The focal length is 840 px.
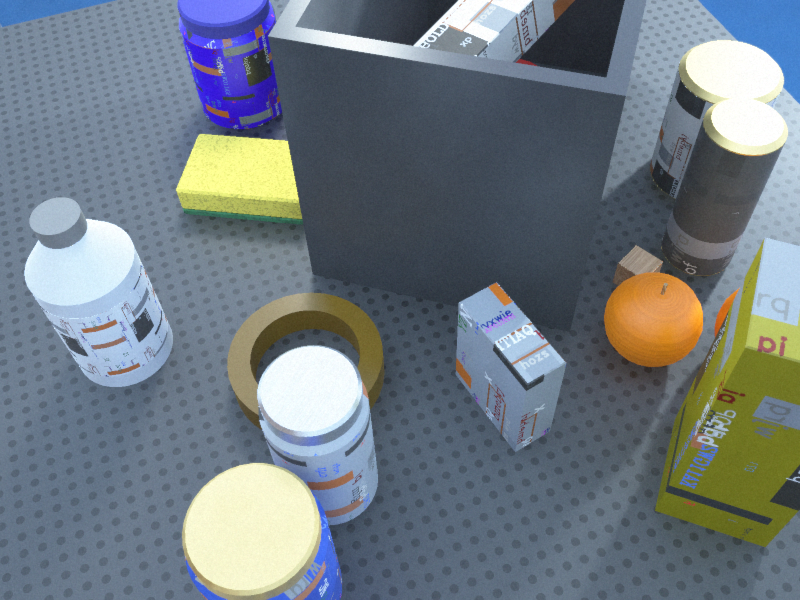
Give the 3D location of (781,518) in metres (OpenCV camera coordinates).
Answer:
(0.219, 0.125, 0.484)

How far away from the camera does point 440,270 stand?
602 millimetres

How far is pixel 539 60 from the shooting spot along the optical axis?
786 millimetres

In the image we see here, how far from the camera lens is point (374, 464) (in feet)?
1.696

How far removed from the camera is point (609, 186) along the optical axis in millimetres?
698

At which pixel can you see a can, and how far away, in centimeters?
(722, 184), 56.0 centimeters

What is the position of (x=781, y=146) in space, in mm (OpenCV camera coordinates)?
(243, -98, 539)

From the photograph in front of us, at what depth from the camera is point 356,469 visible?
0.484 metres

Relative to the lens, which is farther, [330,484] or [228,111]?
[228,111]

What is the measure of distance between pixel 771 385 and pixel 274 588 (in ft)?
0.834

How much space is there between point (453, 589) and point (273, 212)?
32.5 centimetres

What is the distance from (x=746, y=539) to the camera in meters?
0.519

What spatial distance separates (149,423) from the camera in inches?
22.92

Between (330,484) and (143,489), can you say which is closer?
(330,484)

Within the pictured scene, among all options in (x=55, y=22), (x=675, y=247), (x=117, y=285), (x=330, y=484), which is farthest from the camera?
(x=55, y=22)

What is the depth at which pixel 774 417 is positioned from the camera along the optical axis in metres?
0.412

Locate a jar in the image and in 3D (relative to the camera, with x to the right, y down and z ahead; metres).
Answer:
[321,427], at (-0.041, 0.066, 0.436)

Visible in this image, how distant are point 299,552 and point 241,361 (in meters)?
0.194

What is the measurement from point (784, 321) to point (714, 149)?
195 millimetres
